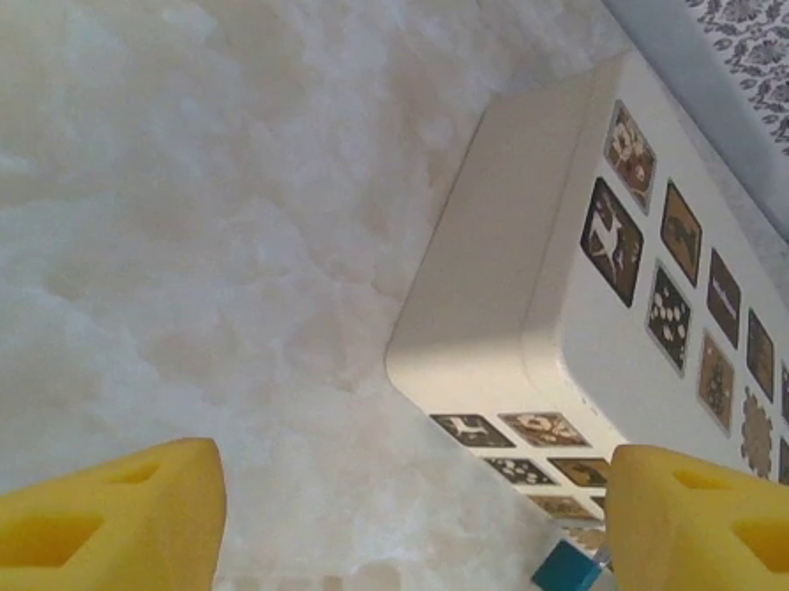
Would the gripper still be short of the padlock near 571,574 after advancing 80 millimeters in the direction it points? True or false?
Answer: true
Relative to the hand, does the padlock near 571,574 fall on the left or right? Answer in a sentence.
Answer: The side of the gripper that the padlock near 571,574 is on is the right.
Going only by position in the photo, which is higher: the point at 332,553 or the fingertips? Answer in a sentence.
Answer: In the photo, the fingertips appear higher than the point at 332,553.
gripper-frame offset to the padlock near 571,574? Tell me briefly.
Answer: It's 71 millimeters right, 206 millimeters down and 142 millimeters forward.
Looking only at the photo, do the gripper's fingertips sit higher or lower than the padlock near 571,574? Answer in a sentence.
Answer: The gripper's fingertips are higher in the photo.
